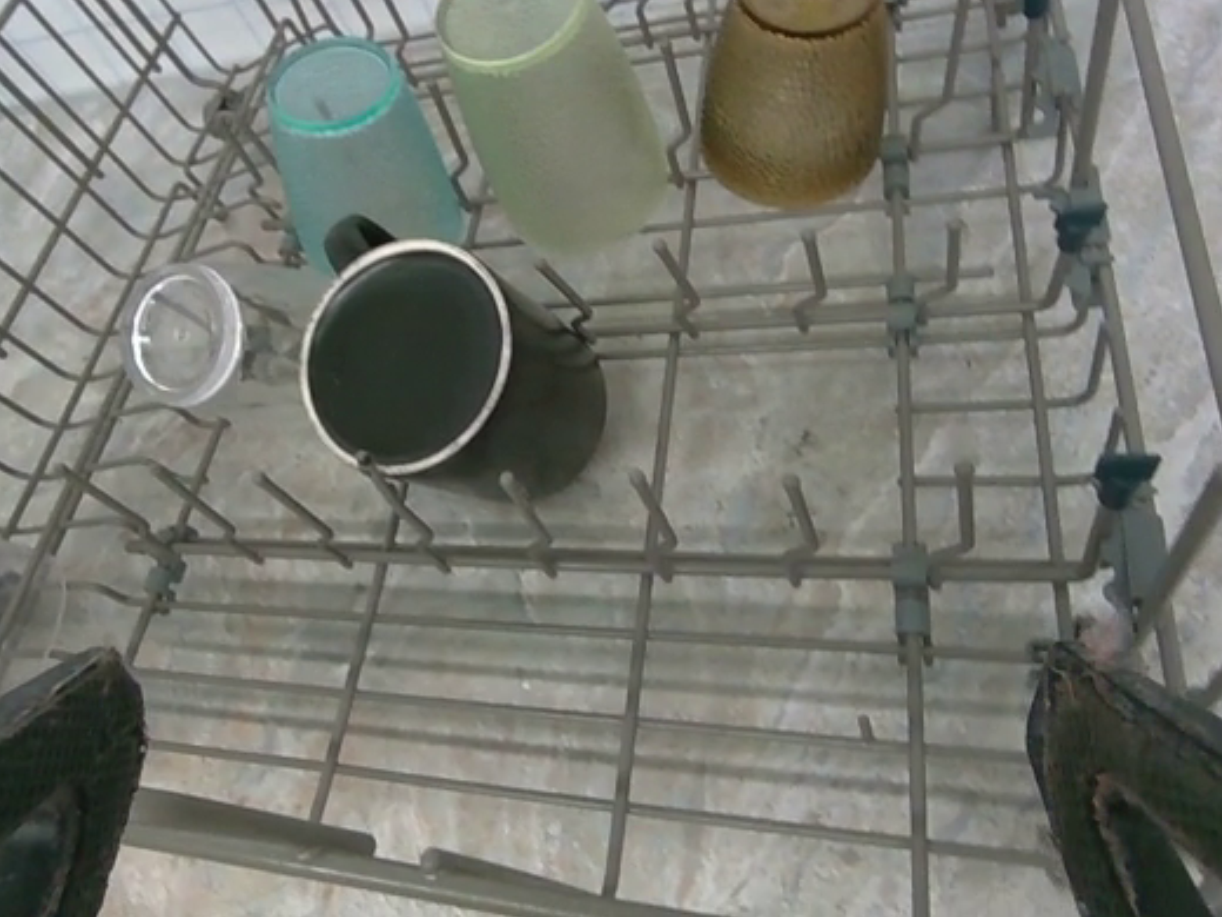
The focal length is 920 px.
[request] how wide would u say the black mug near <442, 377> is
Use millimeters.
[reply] approx. 70 millimeters
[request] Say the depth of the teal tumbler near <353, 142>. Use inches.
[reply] approx. 14.2 inches
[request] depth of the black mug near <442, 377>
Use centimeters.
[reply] approx. 29.6 centimeters
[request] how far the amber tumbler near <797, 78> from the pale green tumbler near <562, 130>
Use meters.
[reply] approx. 0.088 meters
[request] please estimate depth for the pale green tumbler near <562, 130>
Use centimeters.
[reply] approx. 34.8 centimeters
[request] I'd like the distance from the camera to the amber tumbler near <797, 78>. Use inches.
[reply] approx. 12.4 inches
